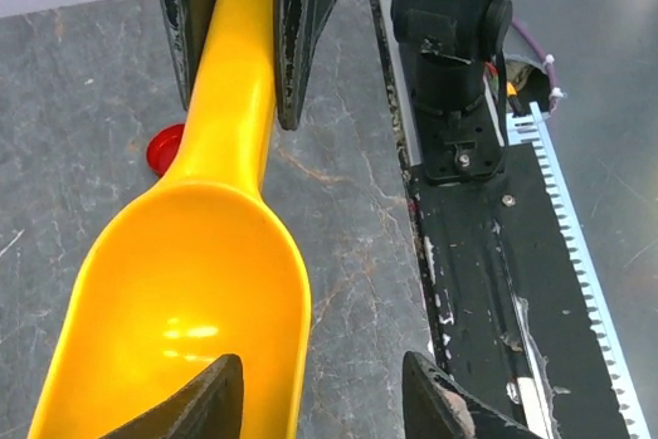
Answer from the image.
How big is the sideways gap from the hand to the small red lid at (156, 156), and which way?
[A] left: 16.3 cm [B] right: 16.3 cm
Answer: A
For alignment with the yellow scoop at (190, 289), is a rightward move of the end effector required?
[A] No [B] Yes
Answer: A
How far forward along the gripper's axis does the small red lid at (156, 156) sit relative to the gripper's fingertips?
[A] 52.1 cm [B] 25.7 cm [C] 36.6 cm
Answer: C
how far forward must the claw go to be level with the yellow scoop at (190, 289)
Answer: 1.7 cm
